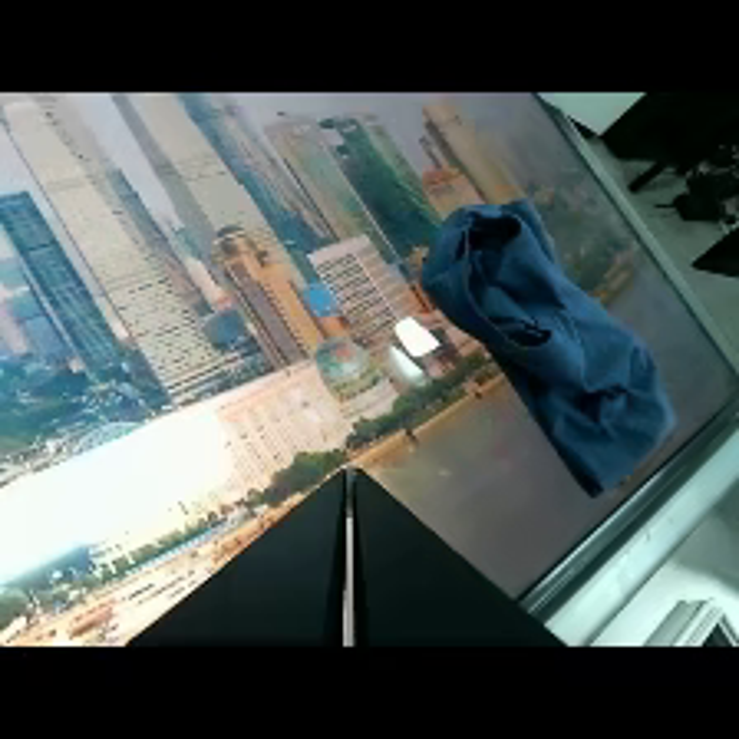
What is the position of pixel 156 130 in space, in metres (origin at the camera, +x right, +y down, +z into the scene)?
(-0.167, -0.225, 0.706)

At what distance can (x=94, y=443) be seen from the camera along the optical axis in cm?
55.8

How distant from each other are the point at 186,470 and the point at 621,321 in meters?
0.572

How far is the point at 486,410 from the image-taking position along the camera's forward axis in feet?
2.491

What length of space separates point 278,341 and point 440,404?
16.6 cm

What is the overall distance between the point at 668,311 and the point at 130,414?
0.693 meters

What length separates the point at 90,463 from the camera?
551 mm

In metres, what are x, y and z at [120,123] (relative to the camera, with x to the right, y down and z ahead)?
(-0.195, -0.225, 0.689)

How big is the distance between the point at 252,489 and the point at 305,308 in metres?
0.181

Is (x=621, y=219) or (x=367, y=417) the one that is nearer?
(x=367, y=417)

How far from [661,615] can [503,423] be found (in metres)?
0.239

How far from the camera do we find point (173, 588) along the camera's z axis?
1.784 feet

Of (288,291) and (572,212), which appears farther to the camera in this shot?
(572,212)

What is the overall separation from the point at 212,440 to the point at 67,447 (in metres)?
0.107

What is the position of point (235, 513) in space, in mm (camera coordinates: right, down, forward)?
(-81, 97, 589)

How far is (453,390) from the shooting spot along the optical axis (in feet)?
2.454

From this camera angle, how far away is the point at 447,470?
70.6 centimetres

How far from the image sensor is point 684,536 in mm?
819

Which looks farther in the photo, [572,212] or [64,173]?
[572,212]

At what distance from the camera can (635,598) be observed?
754mm

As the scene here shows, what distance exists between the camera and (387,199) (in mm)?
816
